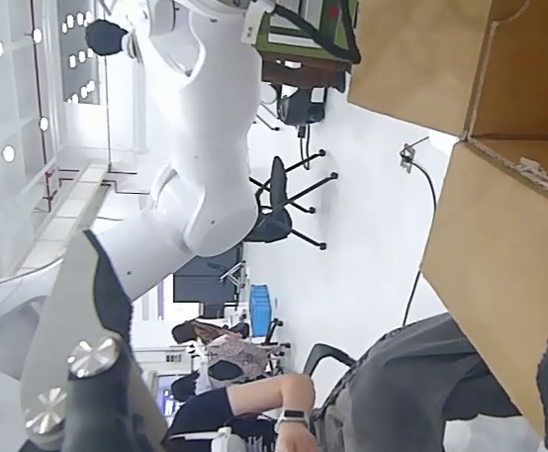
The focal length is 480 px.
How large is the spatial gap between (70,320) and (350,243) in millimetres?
2799

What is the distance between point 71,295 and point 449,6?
1.174ft

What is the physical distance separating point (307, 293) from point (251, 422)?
98.05 inches

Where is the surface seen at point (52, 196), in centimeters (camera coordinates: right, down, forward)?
(-275.8, -36.2, 631.6)

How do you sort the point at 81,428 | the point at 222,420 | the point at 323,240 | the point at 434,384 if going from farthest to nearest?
the point at 323,240 > the point at 222,420 > the point at 434,384 > the point at 81,428

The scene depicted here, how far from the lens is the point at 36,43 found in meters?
6.203

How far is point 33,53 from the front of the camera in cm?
621.7

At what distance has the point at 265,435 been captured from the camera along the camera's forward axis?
118.7 centimetres

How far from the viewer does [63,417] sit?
0.275ft

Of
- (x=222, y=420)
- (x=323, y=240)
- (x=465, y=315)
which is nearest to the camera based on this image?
(x=465, y=315)

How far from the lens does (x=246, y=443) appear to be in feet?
3.823

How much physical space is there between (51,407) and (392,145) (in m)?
2.343

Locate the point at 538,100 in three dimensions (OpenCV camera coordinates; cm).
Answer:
(20.2, -9.7, 33.5)

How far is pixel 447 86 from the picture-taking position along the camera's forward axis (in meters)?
0.366

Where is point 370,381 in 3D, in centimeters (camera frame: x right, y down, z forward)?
(18.5, 31.2, 93.1)

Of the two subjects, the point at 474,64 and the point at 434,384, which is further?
the point at 434,384

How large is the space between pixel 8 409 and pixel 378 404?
0.701 metres

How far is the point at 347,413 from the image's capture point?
40.14 inches

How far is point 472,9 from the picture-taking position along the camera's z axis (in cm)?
33.0

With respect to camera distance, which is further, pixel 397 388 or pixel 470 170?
pixel 397 388

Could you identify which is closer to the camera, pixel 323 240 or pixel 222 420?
pixel 222 420

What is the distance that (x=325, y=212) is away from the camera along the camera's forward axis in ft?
11.000
